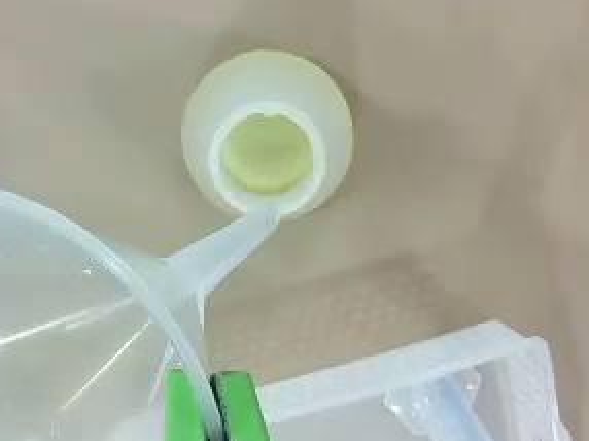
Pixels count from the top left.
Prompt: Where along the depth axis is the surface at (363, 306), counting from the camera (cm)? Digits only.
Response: 48.9

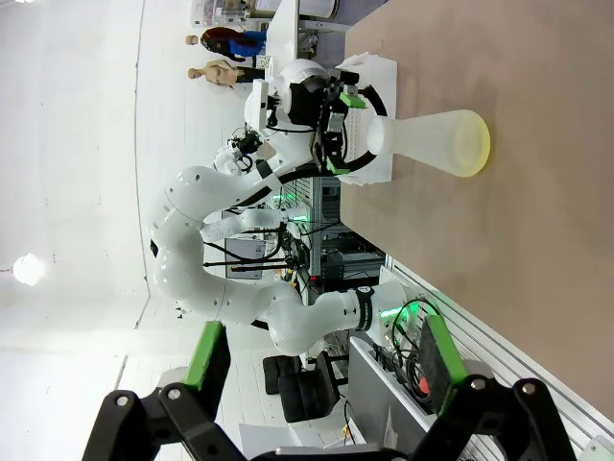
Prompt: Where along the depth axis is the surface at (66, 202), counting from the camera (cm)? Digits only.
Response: 348.8

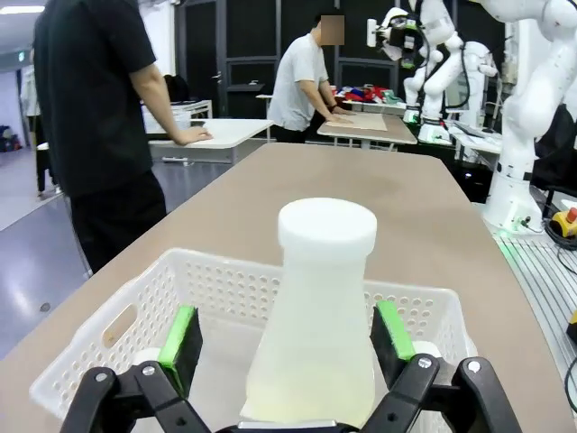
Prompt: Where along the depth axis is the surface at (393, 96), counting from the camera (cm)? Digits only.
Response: 400.2

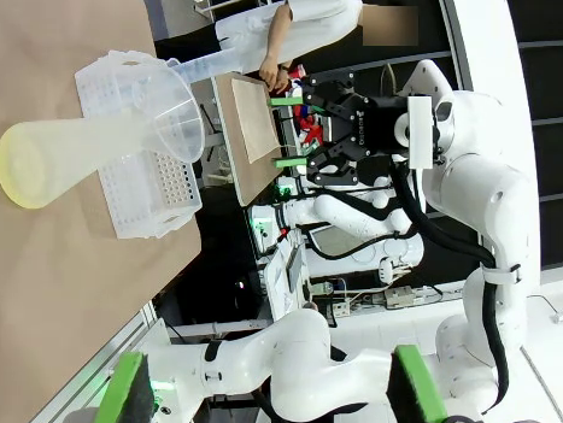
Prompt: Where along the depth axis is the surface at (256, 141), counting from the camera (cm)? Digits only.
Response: 219.2

